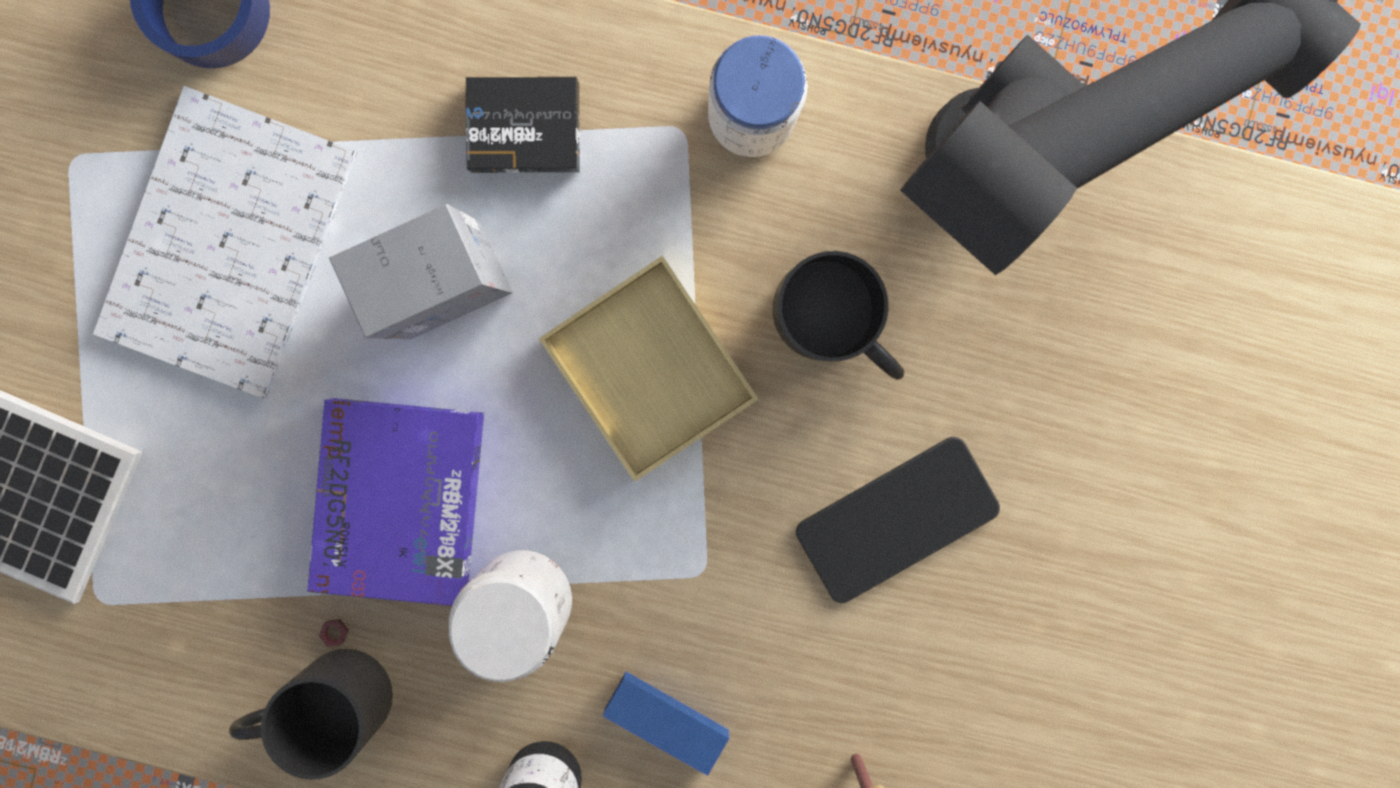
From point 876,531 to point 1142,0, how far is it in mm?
942

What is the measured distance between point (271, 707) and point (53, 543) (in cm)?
23.7

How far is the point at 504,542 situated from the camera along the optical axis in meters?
1.21

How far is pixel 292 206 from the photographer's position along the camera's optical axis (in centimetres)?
118.8

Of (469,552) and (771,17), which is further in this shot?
(771,17)

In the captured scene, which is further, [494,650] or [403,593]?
[403,593]

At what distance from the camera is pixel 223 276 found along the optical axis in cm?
118.9

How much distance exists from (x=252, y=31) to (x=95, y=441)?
34.2cm

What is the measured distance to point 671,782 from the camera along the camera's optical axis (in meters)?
1.21

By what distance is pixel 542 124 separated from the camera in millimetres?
1168

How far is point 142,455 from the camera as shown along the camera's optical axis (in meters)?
1.20

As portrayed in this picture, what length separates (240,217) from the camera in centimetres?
118.8

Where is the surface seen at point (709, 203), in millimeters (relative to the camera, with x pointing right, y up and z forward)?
(7, 150, 1199)

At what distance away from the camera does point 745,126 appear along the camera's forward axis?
105.5 centimetres

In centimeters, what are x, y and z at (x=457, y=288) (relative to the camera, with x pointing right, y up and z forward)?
(-16.5, 7.2, 103.5)

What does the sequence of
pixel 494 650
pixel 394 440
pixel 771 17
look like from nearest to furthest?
pixel 494 650 < pixel 394 440 < pixel 771 17

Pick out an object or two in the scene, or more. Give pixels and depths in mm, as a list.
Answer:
- phone [897,519]: 1198 mm
- jar [510,616]: 1071 mm

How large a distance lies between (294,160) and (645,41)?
290 mm
